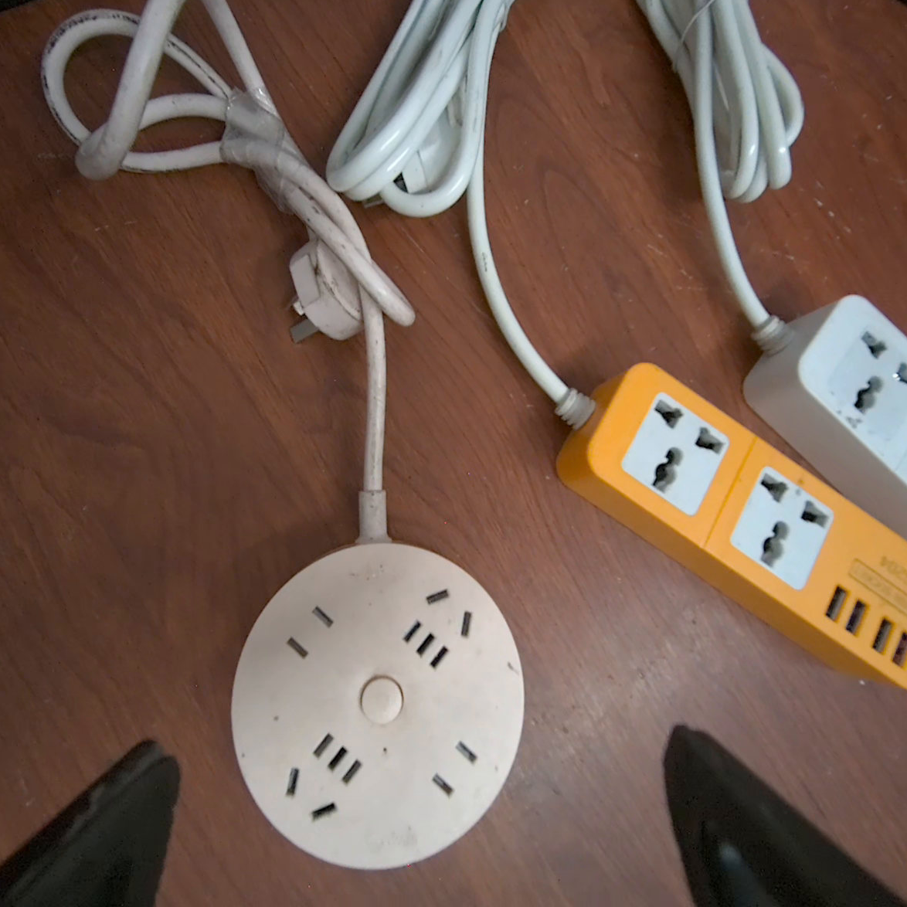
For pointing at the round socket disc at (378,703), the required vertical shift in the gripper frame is down.
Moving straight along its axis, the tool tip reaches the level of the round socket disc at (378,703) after 0.06 m.
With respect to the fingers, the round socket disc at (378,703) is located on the left.
